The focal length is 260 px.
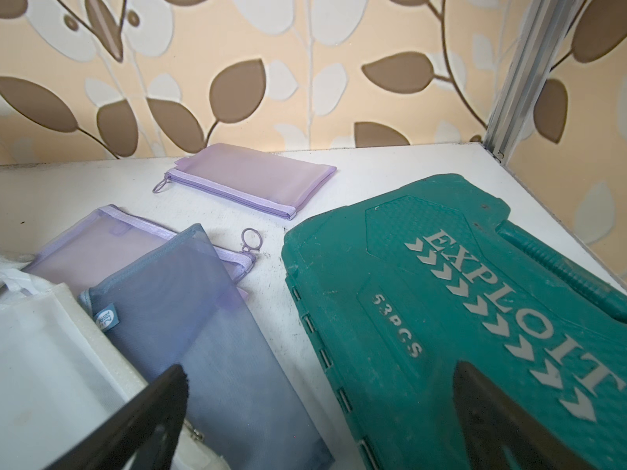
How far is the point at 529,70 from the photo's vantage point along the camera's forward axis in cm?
37.6

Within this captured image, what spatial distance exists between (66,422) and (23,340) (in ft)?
0.242

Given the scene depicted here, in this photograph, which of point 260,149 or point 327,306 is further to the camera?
point 260,149

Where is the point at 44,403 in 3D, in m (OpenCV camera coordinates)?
(-0.175, 0.102, 0.174)

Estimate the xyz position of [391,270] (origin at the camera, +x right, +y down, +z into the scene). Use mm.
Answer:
(54, 23, 182)

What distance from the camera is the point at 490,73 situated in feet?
1.311

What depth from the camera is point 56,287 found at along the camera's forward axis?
22.0 centimetres

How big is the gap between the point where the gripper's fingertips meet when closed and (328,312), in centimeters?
6.7

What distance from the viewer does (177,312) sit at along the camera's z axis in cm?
21.2

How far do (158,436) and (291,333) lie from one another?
12.5cm

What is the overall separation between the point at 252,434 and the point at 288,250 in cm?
11.0

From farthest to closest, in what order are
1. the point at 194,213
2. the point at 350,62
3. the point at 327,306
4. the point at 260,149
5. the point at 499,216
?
the point at 260,149 → the point at 350,62 → the point at 194,213 → the point at 499,216 → the point at 327,306

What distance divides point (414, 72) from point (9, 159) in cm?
70.4

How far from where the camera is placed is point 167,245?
253 mm

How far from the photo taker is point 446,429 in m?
0.120

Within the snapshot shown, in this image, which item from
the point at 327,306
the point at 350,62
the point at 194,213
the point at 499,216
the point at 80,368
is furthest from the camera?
the point at 350,62

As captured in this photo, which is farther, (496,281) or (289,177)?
(289,177)

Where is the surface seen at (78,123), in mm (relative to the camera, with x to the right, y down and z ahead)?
(-385, -170, 430)

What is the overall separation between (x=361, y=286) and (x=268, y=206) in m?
0.173

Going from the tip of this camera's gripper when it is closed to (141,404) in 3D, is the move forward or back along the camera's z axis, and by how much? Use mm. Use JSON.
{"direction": "back", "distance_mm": 21}

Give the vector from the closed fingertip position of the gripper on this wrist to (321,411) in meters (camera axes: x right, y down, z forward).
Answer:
(0.004, 0.055, 0.072)

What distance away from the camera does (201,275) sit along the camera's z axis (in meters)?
0.227

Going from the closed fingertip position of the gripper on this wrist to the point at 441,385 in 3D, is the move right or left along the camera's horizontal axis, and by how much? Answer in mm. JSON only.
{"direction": "right", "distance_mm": 62}

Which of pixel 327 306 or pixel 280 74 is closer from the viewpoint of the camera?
pixel 327 306

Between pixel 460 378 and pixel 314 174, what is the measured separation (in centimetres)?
30.3

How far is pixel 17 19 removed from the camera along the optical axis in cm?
34.3

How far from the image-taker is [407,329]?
0.499ft
